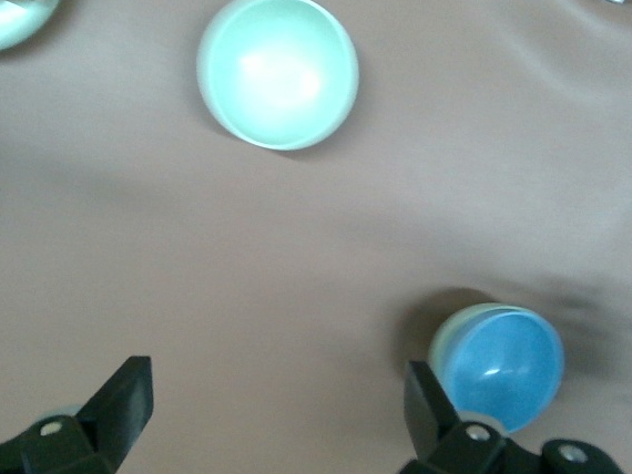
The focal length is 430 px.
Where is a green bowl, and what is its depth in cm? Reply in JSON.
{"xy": [276, 60], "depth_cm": 41.8}
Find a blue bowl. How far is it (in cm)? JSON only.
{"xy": [496, 359], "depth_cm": 47.1}
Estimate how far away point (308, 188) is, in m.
0.452
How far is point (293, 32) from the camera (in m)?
0.409
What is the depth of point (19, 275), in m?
0.444
